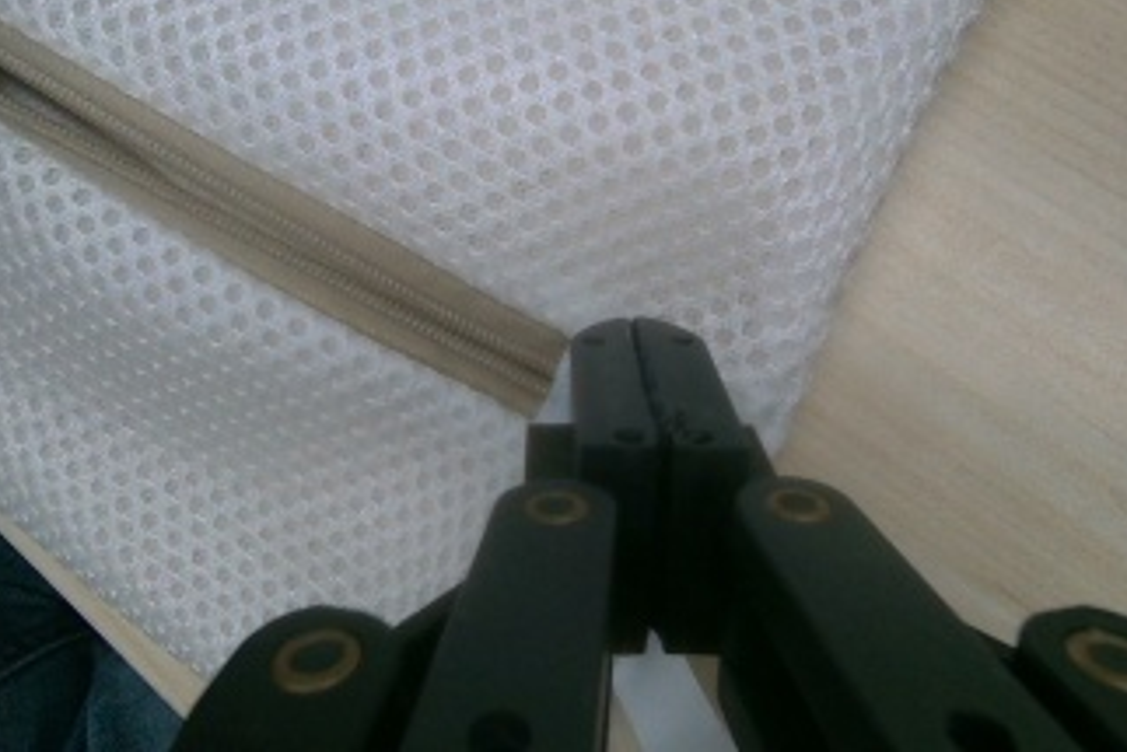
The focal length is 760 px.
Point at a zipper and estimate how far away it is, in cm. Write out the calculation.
Location: (257, 236)
Edge pixels: (164, 217), (207, 141)
Apparent size = √((207 − 164)² + (217 − 141)²) = 87 px
Real size ≈ 1.4 cm
Depth = focal length × real size ÷ apparent size = 760 × 1.4 ÷ 87 = 12.2 cm
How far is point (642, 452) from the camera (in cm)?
7.1
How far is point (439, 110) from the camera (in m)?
0.116
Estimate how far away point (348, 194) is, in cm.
11.9
